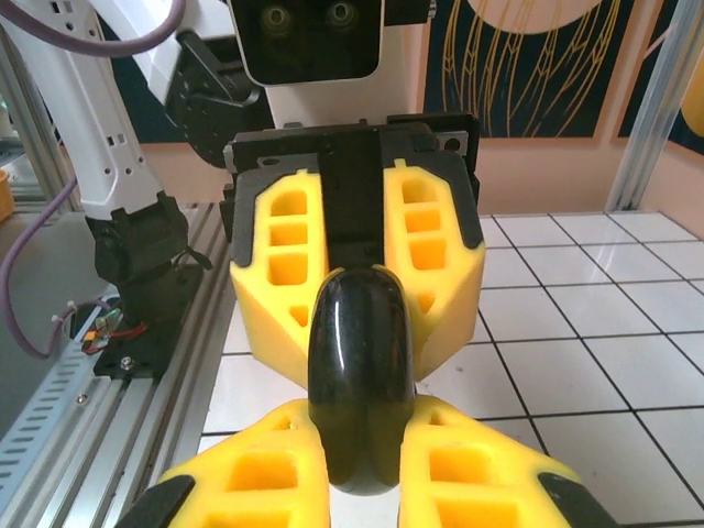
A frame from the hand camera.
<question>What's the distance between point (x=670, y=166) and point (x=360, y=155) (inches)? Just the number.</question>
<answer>31.3</answer>
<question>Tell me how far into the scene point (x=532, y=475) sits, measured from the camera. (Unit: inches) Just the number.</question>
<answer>2.4</answer>
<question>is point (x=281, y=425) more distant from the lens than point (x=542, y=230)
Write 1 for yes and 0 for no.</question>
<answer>0</answer>
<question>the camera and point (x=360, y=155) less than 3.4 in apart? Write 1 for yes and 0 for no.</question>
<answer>0</answer>
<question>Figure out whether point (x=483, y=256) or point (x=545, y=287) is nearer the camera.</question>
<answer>point (x=483, y=256)</answer>
